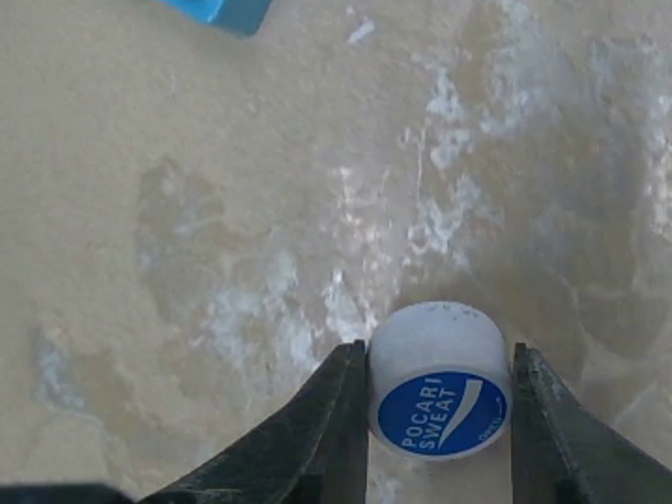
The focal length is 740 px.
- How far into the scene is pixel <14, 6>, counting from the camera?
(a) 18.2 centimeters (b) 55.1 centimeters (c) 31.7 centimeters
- a
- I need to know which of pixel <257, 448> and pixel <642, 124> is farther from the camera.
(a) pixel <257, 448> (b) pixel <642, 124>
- b
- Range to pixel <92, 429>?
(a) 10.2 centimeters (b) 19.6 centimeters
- b
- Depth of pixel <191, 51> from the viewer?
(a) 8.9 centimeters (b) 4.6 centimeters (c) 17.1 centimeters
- c
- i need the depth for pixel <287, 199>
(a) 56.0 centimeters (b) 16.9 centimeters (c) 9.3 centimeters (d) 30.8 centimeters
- b
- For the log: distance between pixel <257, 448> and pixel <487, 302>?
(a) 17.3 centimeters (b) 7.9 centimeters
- b
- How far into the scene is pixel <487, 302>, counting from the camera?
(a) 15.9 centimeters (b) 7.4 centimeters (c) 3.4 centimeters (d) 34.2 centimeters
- a
